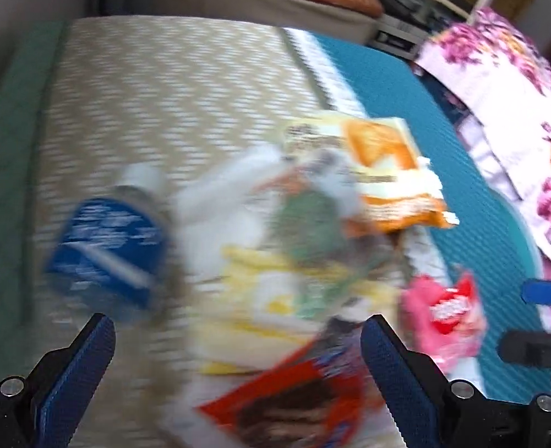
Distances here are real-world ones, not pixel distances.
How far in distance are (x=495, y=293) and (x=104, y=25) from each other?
21.72 inches

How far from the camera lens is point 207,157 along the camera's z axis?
0.271 meters

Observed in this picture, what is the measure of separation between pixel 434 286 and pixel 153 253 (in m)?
0.192

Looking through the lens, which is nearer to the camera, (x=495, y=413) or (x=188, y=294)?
(x=495, y=413)

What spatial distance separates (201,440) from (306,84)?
361 millimetres

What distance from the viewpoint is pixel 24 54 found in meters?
0.266

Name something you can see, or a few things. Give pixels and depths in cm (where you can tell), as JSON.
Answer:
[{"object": "red wrapper", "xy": [289, 406]}, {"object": "orange snack bag", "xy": [397, 174], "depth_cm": 24.1}, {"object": "pink wrapper", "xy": [443, 318], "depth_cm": 21.3}, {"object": "table cover", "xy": [157, 92], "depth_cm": 29.0}, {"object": "blue label", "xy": [108, 246], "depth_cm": 14.5}]

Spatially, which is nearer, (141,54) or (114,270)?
(114,270)

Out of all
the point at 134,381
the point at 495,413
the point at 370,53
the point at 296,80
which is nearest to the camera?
the point at 495,413

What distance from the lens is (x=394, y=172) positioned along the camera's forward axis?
24.0 centimetres

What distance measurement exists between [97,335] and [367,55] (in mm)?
531

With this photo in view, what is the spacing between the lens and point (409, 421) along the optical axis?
7.6 cm

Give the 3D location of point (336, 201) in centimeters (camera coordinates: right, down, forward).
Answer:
(3.8, -1.4, 21.2)

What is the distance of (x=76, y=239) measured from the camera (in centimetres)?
14.1

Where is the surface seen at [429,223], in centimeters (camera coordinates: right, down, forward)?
(11.7, -0.1, 23.8)

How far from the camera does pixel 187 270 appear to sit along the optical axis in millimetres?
216

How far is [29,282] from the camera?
0.568 ft

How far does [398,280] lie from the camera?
0.272m
